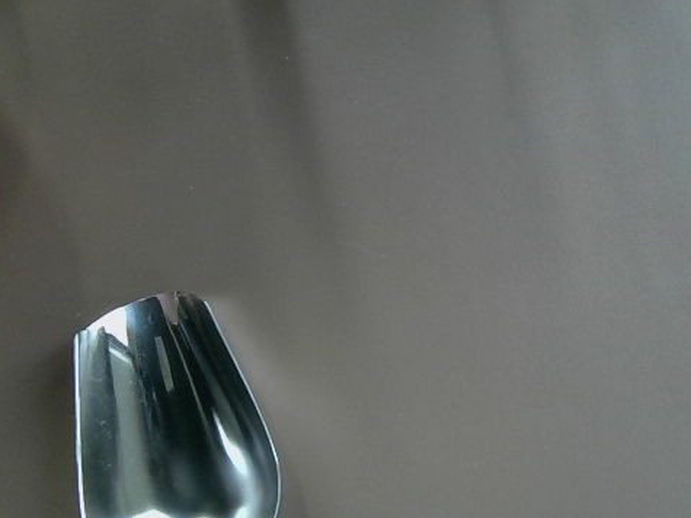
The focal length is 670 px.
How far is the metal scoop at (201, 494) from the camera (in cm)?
32.6
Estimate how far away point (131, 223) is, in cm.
35.2
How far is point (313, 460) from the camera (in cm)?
36.0
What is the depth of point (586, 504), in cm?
36.2
